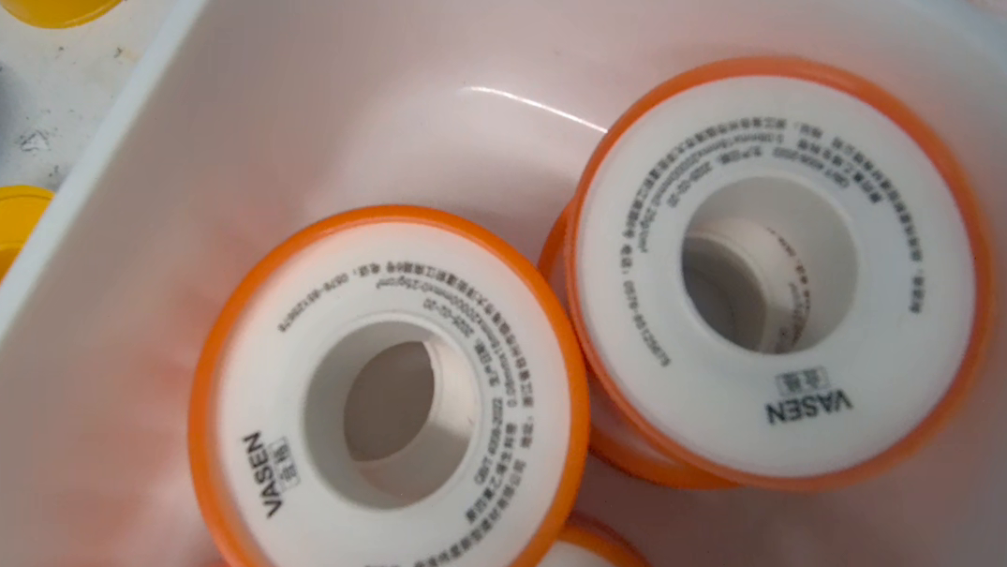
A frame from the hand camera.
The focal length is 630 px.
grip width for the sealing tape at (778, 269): 2.8 in
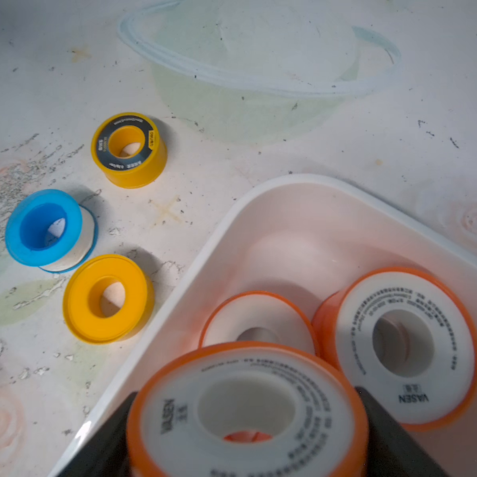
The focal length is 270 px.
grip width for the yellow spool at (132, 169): 2.1 in
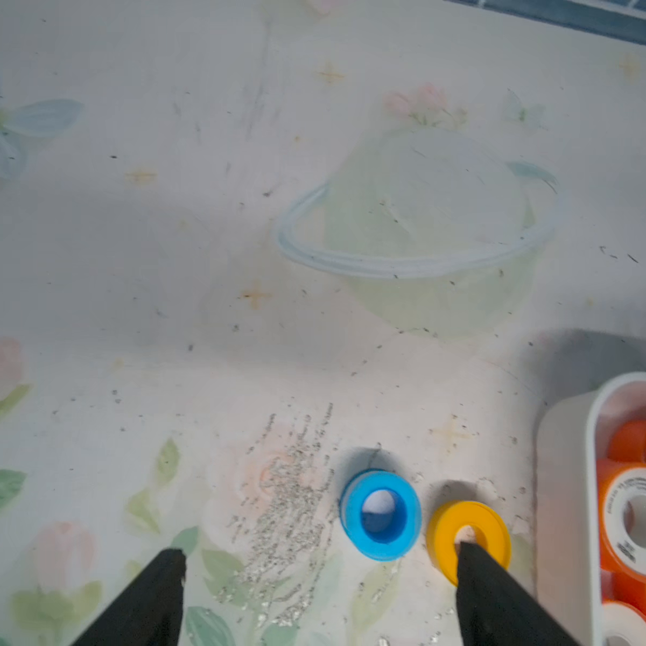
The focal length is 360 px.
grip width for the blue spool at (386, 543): 2.2 in
